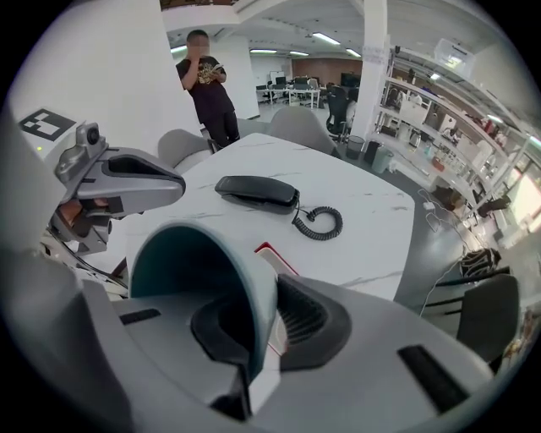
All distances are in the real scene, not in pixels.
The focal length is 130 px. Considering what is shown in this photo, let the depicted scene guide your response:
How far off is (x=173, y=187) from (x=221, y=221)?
17.4 cm

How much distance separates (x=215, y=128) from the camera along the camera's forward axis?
1079 millimetres

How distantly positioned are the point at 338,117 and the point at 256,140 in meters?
2.106

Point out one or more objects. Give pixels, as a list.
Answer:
- pale cup (203,278)

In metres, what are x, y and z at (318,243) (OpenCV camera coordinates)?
(0.084, 0.060, 0.234)

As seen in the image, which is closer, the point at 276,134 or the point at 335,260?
the point at 335,260

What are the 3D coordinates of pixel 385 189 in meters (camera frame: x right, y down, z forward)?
(0.316, -0.065, 0.291)

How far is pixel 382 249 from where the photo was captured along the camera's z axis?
20.8 cm

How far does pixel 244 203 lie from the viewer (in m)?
0.295

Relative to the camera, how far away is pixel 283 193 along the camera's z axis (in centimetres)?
23.9

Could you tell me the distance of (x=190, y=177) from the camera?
40.3cm

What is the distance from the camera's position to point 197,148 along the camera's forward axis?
37.36 inches

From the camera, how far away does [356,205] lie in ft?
0.893

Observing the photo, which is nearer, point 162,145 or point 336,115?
point 162,145

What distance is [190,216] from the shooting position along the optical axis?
301 mm

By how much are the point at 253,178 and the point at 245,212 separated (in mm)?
81

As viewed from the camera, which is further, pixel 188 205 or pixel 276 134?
pixel 276 134

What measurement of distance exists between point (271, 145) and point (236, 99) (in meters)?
4.378
